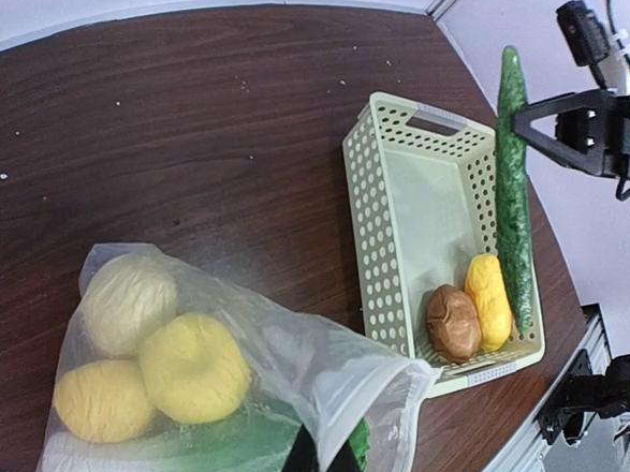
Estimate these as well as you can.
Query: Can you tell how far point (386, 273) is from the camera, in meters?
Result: 0.315 m
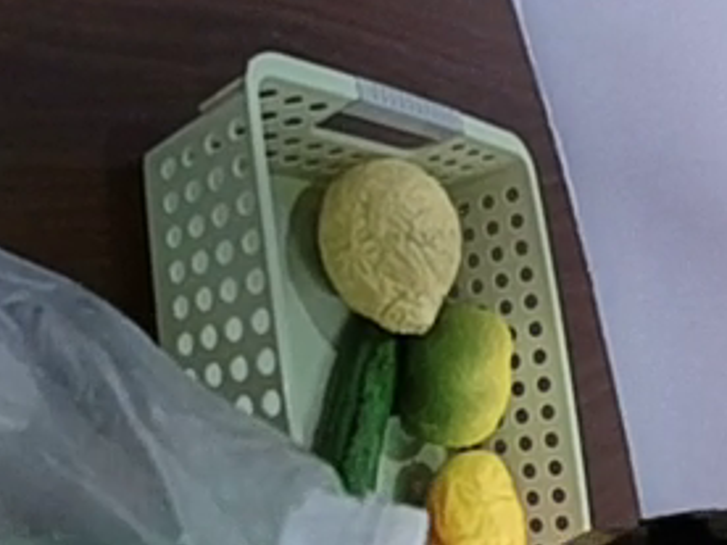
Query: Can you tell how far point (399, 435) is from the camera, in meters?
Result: 0.454 m
